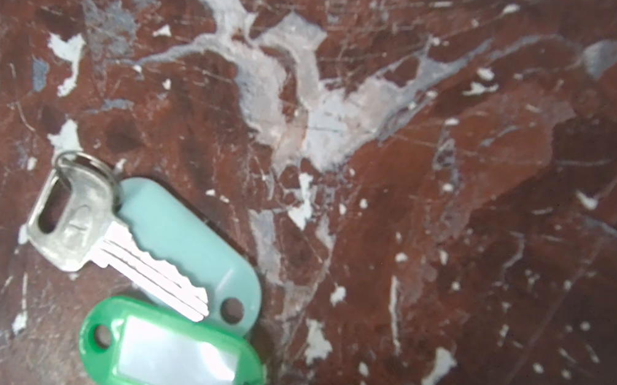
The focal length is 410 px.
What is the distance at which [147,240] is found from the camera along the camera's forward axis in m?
0.101

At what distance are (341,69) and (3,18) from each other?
97mm

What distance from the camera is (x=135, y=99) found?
0.107m

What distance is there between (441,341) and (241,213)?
5.5 cm

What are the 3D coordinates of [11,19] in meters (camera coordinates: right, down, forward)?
(-0.085, -0.046, 0.111)

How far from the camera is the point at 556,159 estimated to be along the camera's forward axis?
0.104 meters

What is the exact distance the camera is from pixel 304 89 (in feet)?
0.350

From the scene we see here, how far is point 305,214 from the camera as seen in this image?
0.339ft

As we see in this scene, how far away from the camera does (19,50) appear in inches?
4.32

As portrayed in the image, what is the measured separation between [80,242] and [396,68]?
90mm

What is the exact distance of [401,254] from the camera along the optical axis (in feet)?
0.334

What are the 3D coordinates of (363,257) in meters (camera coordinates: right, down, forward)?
(0.013, 0.015, 0.102)

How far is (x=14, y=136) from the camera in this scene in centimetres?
10.7

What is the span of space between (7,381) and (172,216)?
61mm

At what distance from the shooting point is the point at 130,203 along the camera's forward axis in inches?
4.02

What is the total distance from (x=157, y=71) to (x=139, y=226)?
39mm

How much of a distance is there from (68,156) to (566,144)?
124mm

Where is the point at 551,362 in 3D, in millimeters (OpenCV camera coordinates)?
(54, 36, 99)
